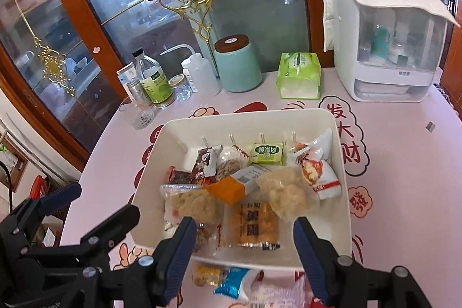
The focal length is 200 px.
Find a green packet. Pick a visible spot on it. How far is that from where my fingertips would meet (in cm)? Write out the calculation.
Where the fingertips would meet: at (246, 223), depth ≈ 12.9 cm
Green packet: at (266, 153), depth ≈ 37.0 cm
Forward = object depth − fingertip depth = 37.0 − 12.9 = 24.1 cm
Right of the fingertips ≈ 3.9 cm
Down from the fingertips ≈ -6.1 cm
Straight-line distance = √(forward² + right² + down²) = √(24.1² + 3.9² + (-6.1)²) = 25.2 cm
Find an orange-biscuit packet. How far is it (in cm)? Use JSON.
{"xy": [254, 221], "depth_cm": 27.7}
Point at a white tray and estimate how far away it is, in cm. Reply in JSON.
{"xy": [342, 205], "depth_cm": 23.8}
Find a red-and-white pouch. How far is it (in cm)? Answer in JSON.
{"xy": [317, 172], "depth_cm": 26.9}
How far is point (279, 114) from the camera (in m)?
0.33
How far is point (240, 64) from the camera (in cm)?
45.2
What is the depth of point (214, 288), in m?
0.28
